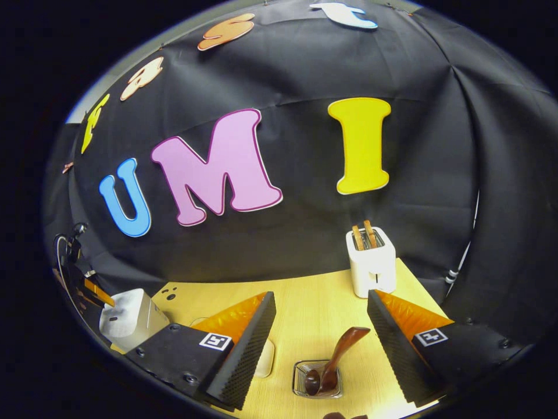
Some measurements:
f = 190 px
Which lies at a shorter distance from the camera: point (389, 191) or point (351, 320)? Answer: Point (351, 320), it seems.
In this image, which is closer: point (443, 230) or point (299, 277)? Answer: It looks like point (443, 230) is nearer.
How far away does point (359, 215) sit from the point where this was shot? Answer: Somewhere near 542 mm.
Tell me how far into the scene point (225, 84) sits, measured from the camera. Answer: Approximately 400 mm.
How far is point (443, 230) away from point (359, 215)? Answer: I'd say 317 mm.
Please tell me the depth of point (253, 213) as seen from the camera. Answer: It's roughly 546 mm from the lens.
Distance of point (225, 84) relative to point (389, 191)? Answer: Straight line: 614 mm.
